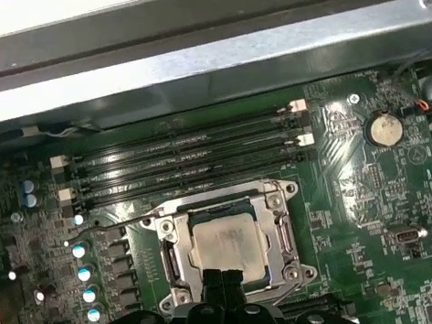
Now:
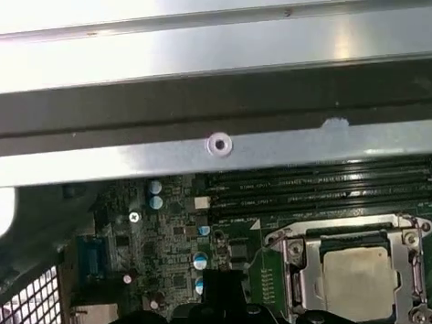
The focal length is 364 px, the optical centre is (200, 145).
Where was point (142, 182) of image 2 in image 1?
[19, 184]
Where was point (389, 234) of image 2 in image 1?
[252, 200]
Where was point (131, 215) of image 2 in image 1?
[13, 216]
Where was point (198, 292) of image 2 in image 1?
[81, 279]
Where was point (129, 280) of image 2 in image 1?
[14, 276]
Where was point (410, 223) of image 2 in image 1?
[274, 187]
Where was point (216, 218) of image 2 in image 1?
[91, 207]
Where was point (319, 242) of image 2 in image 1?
[187, 216]
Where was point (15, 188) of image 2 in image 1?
out of view
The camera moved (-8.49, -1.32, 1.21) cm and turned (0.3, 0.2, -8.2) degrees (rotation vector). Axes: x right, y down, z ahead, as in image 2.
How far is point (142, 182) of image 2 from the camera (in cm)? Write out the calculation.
In image 1: (19, 184)
Lens distortion: small
Corrected for the turn = (19, 184) rotated by (-0.3, -0.2, 8.2) degrees = (13, 160)
Parallax in x = 13 - 142 = -129 px
Pixels from centre = 13 - 200 = -187 px
Depth = (focal length * move right - pixels from centre * move ahead) / parallax = (364 * (-8.49) - (-187) * 1.21) / (-129) = (-3090.36 - (-226.27)) / (-129) = -2864.09 / (-129) = 22.2 cm
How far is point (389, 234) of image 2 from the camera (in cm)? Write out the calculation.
In image 1: (252, 200)
Lens distortion: small
Corrected for the turn = (252, 200) rotated by (-0.3, -0.2, 8.2) degrees = (242, 209)
Parallax in x = 242 - 389 = -147 px
Pixels from centre = 242 - 200 = 42 px
Depth = (focal length * move right - pixels from centre * move ahead) / parallax = (364 * (-8.49) - 42 * 1.21) / (-147) = (-3090.36 - 50.82) / (-147) = -3141.18 / (-147) = 21.4 cm
